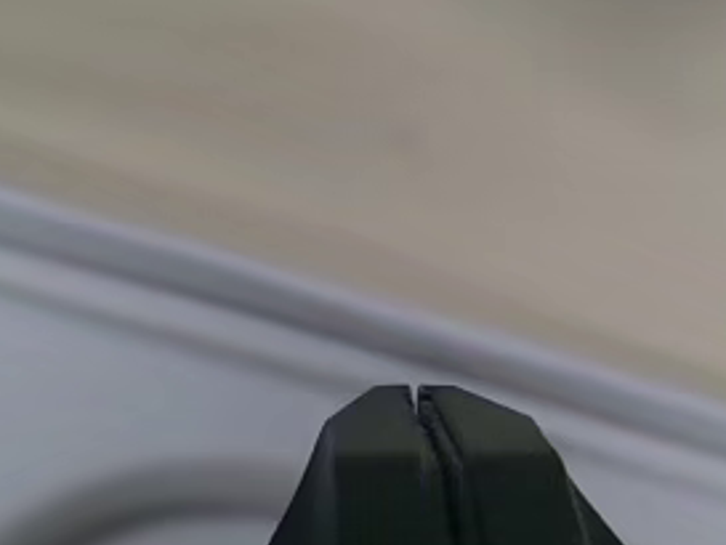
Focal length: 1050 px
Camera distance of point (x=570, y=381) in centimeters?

From where the picture was taken, point (x=570, y=381) is about 12.6 cm away.

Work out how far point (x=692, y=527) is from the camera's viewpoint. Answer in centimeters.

From where the picture was taken, point (x=692, y=527) is about 12.5 cm away.

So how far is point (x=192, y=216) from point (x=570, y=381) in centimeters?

Straight-line distance, point (x=192, y=216) to point (x=570, y=381): 4.9 cm.

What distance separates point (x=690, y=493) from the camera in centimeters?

The distance from the camera to point (x=690, y=493) is 12.7 cm.

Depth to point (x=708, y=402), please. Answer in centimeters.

The z-distance from the camera to point (x=708, y=402) is 13.2 cm.

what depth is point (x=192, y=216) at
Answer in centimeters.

The camera is separated from point (x=192, y=216) by 12.5 cm.

